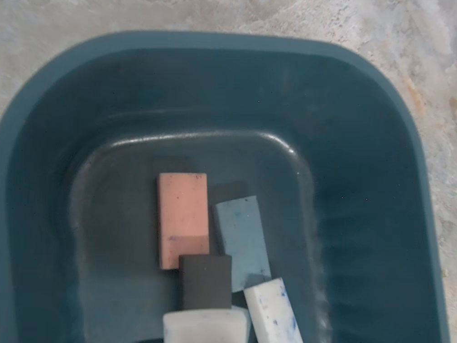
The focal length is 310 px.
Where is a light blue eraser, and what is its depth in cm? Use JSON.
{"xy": [239, 223], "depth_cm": 16.0}
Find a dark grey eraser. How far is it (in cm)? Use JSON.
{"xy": [206, 271], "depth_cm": 14.3}
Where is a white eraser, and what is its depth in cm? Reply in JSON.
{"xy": [279, 336], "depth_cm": 15.3}
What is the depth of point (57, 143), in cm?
11.0
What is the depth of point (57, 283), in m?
0.127
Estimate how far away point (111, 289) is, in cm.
14.6
